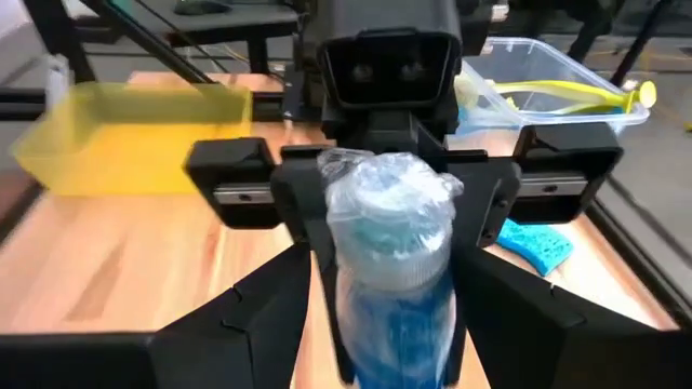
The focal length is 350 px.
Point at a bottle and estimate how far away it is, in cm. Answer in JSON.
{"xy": [390, 215], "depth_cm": 9.0}
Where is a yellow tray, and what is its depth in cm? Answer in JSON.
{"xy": [106, 146], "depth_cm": 50.5}
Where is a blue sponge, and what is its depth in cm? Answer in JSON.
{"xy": [536, 242], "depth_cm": 41.7}
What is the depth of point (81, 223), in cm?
40.9
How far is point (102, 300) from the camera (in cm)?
33.9
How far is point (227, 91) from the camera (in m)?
0.558
